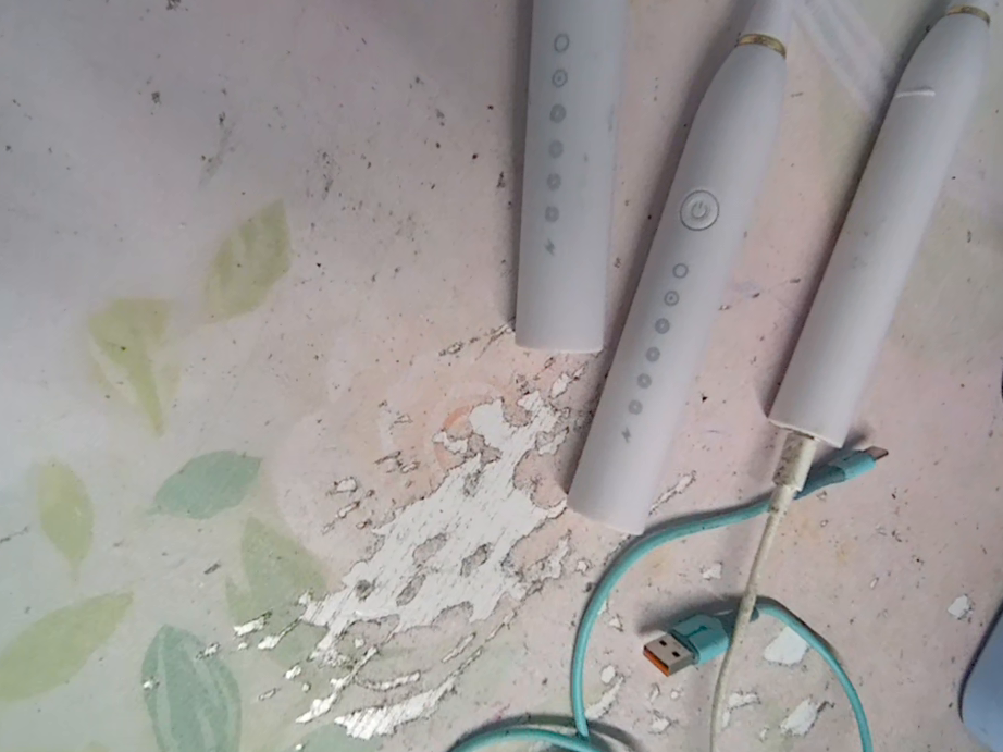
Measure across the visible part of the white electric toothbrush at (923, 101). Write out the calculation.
Physical size ~ 2.5 cm
Opposite edges: (896, 90), (969, 119)
Apparent size = sqrt((969 - 896)**2 + (119 - 90)**2) = 79 px
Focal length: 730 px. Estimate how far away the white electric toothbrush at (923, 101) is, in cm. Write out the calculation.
Depth = focal length * physical size / apparent size = 730 * 2.5 / 79 = 23.1 cm
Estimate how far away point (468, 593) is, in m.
0.22
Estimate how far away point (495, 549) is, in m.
0.23
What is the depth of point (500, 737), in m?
0.23
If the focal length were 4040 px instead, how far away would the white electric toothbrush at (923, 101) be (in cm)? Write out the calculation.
Depth = focal length * physical size / apparent size = 4040 * 2.5 / 79 = 127.8 cm
